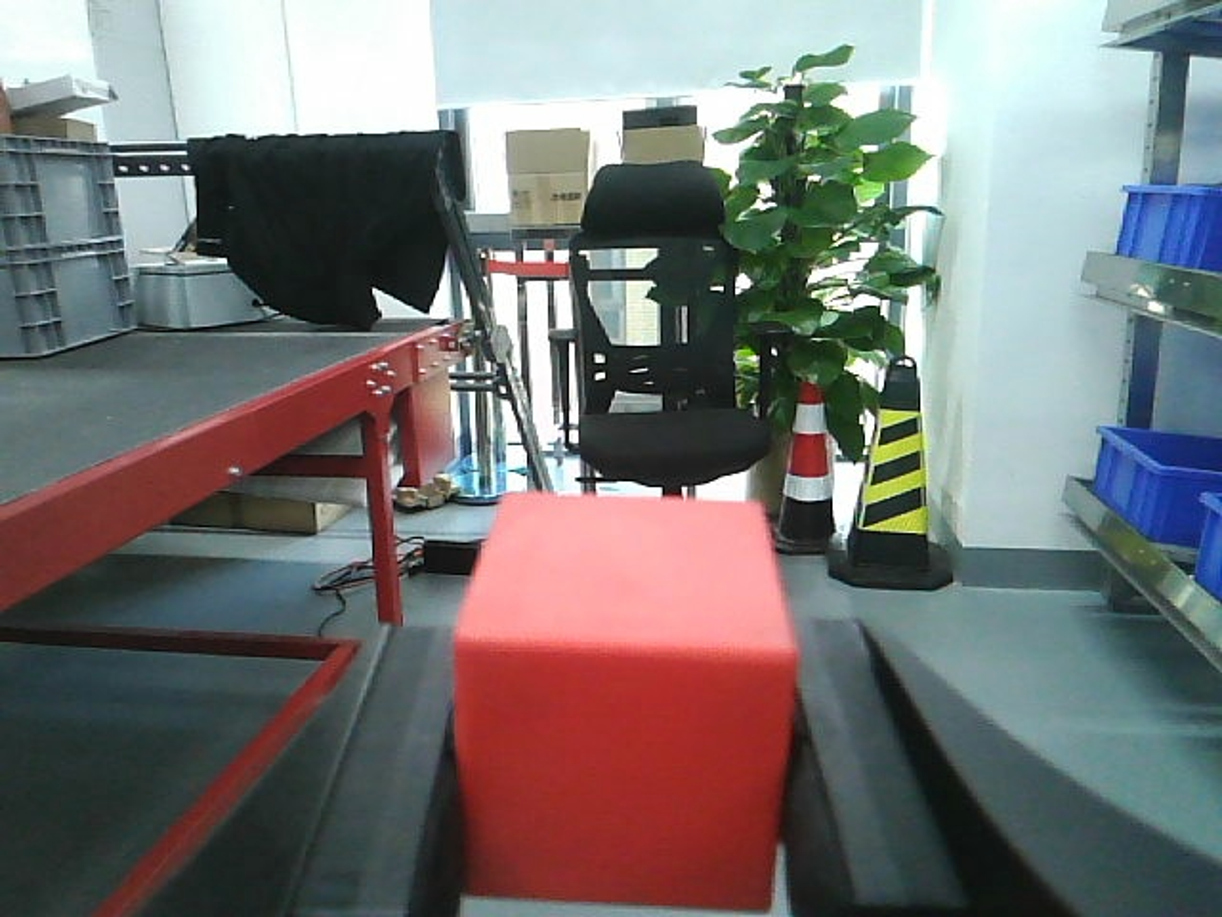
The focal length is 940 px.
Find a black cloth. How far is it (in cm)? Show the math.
Pixel: (316, 220)
Edges: (201, 235), (444, 229)
Apparent size = √((444 − 201)² + (235 − 229)²) = 243 px
Actual size ≈ 58.7 cm
Distance = focal length × actual size ÷ apparent size = 940 × 58.7 ÷ 243 = 227.1 cm
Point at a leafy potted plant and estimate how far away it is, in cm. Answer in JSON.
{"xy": [820, 213], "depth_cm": 276.4}
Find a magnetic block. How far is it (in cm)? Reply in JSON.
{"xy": [627, 709], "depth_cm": 8.7}
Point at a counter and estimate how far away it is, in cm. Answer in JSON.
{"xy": [191, 459], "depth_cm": 131.5}
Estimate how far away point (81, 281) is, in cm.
207.0
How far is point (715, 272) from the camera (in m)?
2.822
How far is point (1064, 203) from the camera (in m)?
2.342
